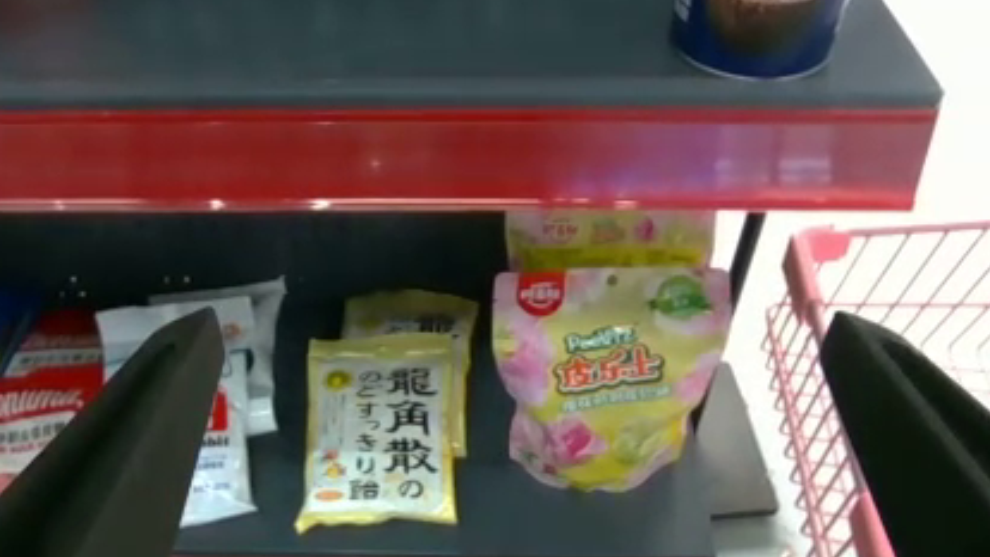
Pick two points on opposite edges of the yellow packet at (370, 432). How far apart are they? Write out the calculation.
True size ≈ 12.0 cm
Opposite edges: (310, 434), (446, 431)
Size in pixels = √((446 − 310)² + (434 − 431)²) = 136 px
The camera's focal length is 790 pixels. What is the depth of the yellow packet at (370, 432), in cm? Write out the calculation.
Distance = focal length × true size / size in pixels = 790 × 12.0 / 136 = 69.7 cm
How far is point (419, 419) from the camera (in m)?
0.703
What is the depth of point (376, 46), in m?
0.328
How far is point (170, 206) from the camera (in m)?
0.322
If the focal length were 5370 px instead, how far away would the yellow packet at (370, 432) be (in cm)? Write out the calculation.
Distance = focal length × true size / size in pixels = 5370 × 12.0 / 136 = 473.8 cm
